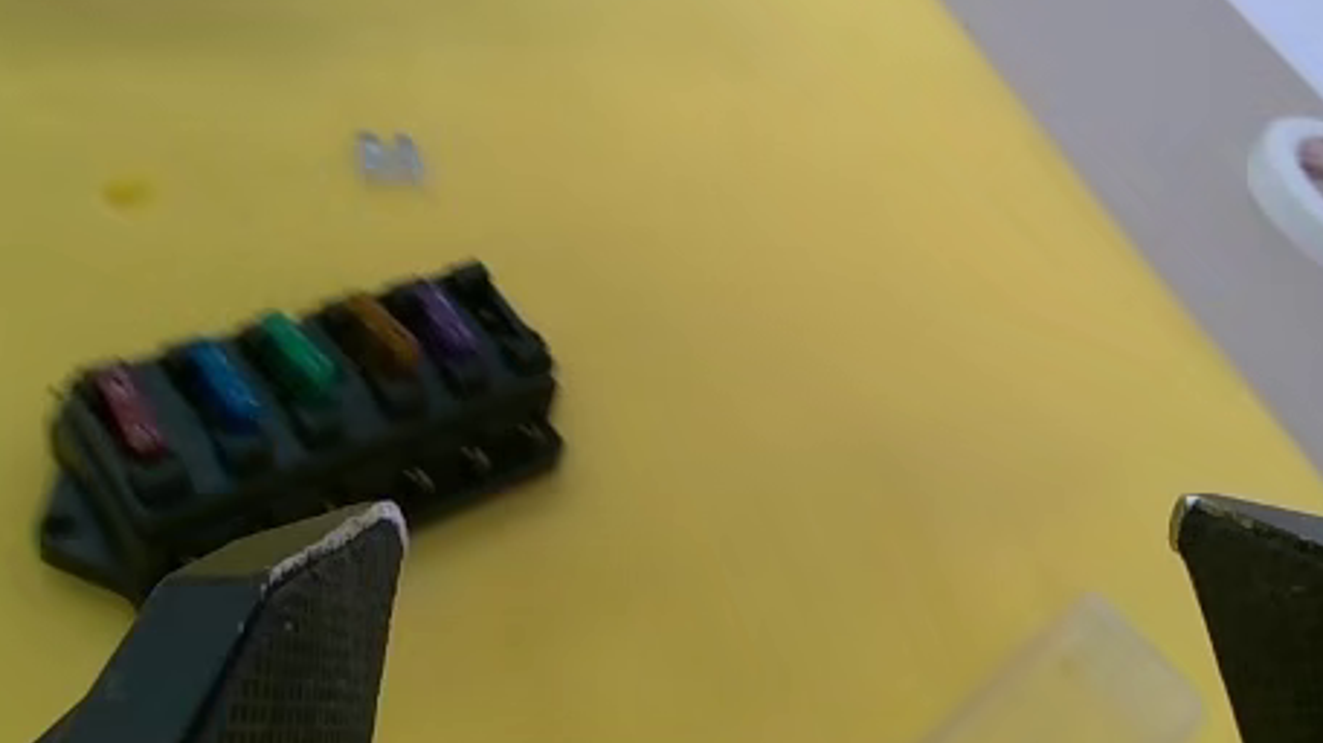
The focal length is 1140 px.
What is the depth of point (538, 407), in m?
0.250
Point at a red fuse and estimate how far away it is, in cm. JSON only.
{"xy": [132, 419], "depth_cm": 20.3}
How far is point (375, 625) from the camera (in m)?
0.099
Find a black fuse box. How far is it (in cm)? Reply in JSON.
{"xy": [410, 396], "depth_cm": 22.7}
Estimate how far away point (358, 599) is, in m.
0.093
